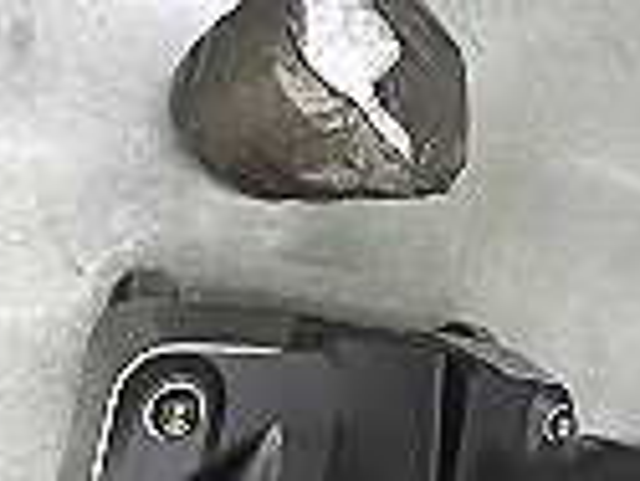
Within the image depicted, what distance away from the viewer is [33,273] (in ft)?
2.11

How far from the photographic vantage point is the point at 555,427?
2.170 feet

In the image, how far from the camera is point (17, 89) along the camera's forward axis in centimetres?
61.5

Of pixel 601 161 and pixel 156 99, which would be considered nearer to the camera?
pixel 156 99

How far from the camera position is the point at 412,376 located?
0.62 meters

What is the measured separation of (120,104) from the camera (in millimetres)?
655

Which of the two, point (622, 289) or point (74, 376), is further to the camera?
point (622, 289)

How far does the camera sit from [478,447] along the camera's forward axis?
1.992ft

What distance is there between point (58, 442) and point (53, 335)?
0.16m

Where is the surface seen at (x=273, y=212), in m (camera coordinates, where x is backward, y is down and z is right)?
(-0.752, -0.045, -0.073)

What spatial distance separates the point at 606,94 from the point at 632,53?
0.444 feet

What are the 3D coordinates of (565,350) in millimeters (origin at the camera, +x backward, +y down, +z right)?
(-1137, 277, 618)

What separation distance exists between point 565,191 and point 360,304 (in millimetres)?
595

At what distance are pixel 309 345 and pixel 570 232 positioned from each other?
0.85 meters

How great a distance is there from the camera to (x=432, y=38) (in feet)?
1.84

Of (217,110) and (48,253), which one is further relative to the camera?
(48,253)

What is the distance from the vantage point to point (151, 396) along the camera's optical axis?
417 millimetres

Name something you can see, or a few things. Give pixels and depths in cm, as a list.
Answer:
- floor (637, 258): 122.0 cm
- trash bag (253, 120): 49.8 cm
